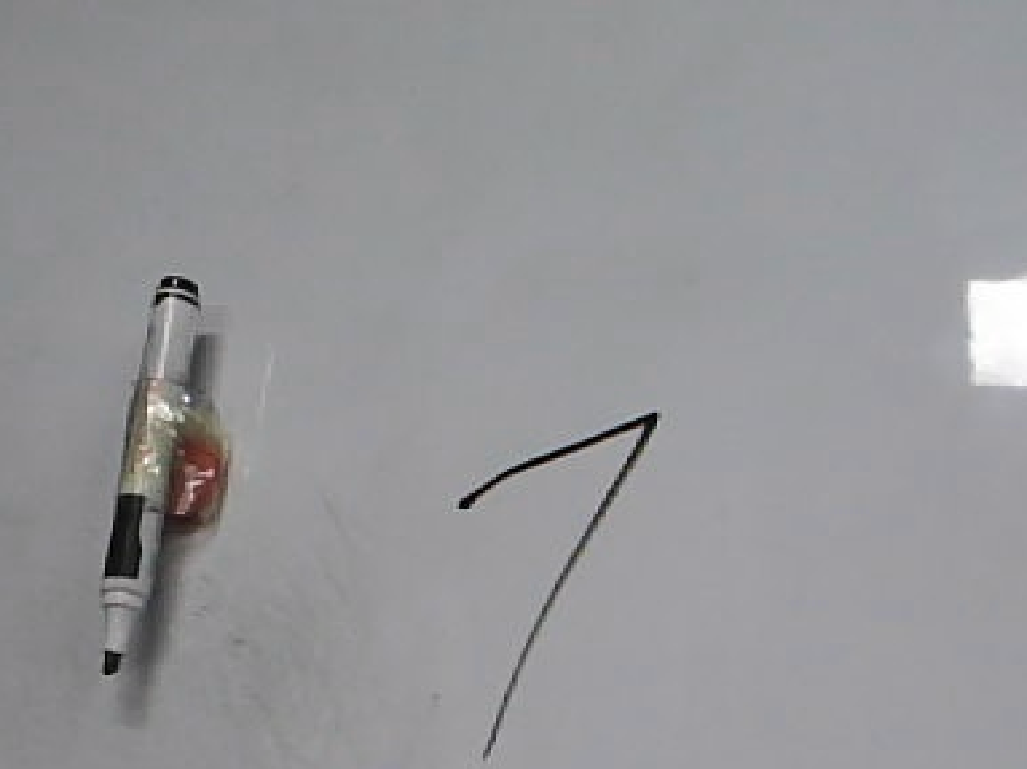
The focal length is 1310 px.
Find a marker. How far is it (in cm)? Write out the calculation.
Location: (159, 397)
Edge pixels: (108, 674), (181, 276)
Size in the image = √((181 − 108)² + (674 − 276)²) = 405 px
Real size ≈ 13.7 cm
Distance = focal length × real size / size in the image = 1310 × 13.7 / 405 = 44.3 cm
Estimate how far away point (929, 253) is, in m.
0.368
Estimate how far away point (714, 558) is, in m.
0.363
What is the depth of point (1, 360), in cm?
50.7
